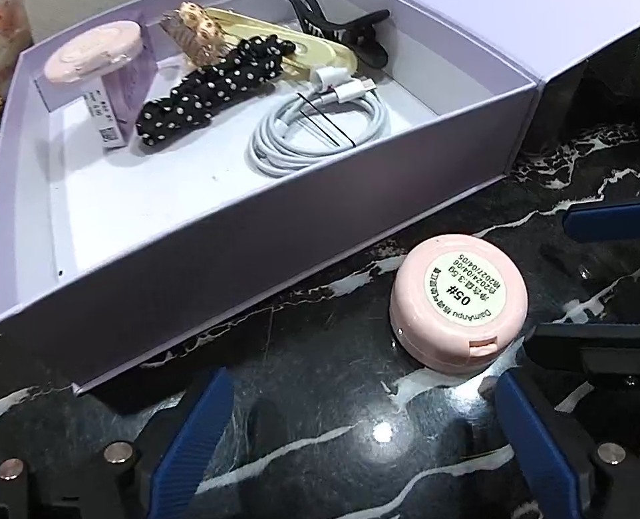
Question: What depth does the camera see pixel (601, 467) at? I need it in centimetres. Answer in JSON.
Answer: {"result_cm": 5.9}

Question: camera distance: the polka-dot fabric scrunchie less than pixel (430, 397)? Answer in JSON.
Answer: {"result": false}

Question: How far is pixel (530, 329) from me, looking through this camera? I need it in centimetres. Answer in JSON.
Answer: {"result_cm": 14.4}

